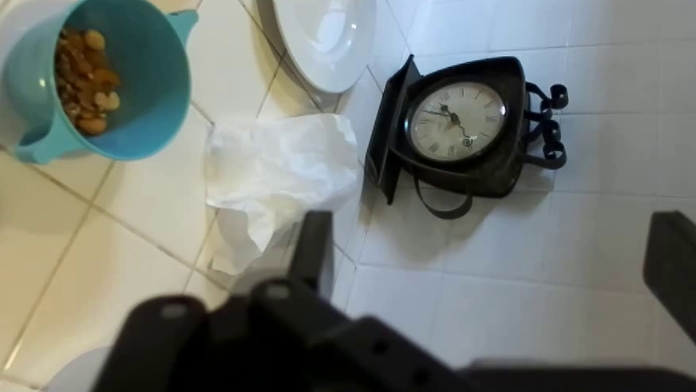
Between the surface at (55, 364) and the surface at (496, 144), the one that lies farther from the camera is the surface at (496, 144).
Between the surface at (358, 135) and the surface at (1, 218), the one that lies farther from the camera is the surface at (358, 135).
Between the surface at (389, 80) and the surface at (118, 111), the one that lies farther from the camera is the surface at (389, 80).
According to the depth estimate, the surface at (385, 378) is 0.085 meters from the camera.
